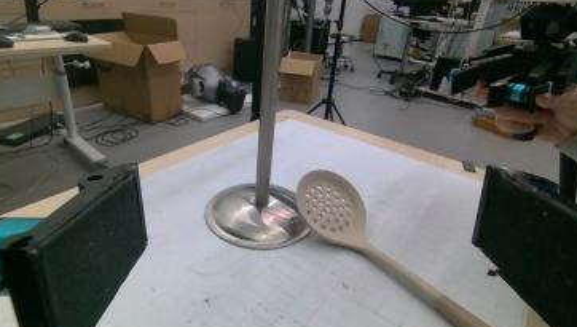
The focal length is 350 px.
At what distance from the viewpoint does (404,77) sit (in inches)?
142.36

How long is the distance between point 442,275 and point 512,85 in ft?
0.72

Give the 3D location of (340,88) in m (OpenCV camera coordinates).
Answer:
(0.519, -0.756, 3.505)

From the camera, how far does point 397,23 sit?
167.99 inches

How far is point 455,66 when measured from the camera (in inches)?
129.63

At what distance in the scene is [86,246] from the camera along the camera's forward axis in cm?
7.0

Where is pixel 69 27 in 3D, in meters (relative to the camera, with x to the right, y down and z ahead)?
(-1.076, -0.665, 1.635)

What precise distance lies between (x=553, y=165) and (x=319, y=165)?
237.3 centimetres

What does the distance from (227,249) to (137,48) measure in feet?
6.66

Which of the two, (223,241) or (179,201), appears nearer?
(223,241)

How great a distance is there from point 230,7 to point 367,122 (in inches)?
66.90

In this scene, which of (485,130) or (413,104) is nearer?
(485,130)

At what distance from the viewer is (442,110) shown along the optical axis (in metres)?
3.15

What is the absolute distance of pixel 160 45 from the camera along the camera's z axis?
2135 millimetres

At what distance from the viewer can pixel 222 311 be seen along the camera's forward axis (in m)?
0.33

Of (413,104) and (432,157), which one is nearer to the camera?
(432,157)

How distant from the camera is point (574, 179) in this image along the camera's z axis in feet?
1.44

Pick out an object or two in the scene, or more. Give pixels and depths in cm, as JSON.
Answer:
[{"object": "spoon", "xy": [332, 208], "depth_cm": 46.1}]
